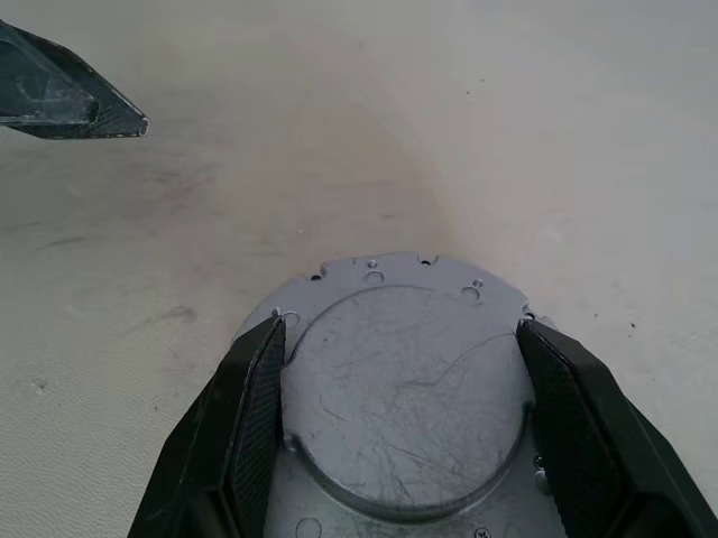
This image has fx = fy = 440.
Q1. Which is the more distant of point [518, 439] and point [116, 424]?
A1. point [116, 424]

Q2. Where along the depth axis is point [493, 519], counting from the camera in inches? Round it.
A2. 3

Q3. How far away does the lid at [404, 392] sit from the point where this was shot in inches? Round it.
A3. 4

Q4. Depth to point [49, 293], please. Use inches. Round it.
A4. 6

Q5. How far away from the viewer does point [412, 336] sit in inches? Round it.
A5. 4

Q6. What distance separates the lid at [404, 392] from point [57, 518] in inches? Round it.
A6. 4

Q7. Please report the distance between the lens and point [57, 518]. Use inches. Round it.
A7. 4

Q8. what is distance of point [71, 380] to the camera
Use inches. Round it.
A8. 5

